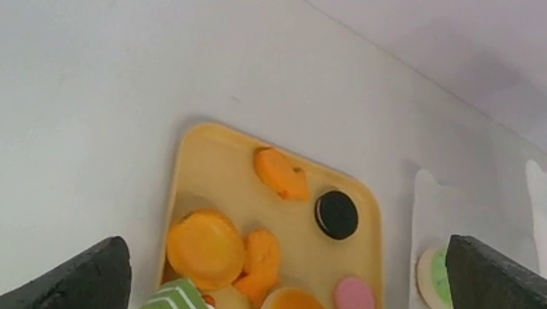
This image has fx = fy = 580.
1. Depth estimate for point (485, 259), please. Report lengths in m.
about 0.121 meters
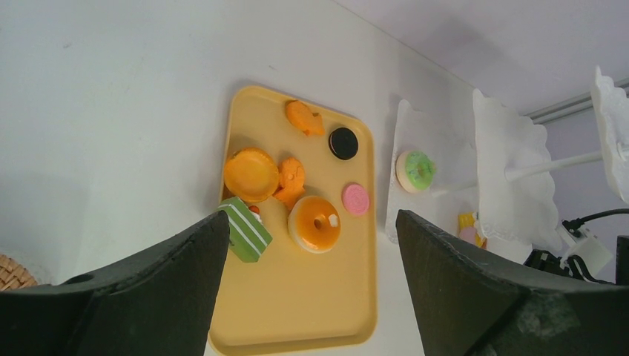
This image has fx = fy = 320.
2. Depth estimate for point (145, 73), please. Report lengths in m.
about 0.343 meters
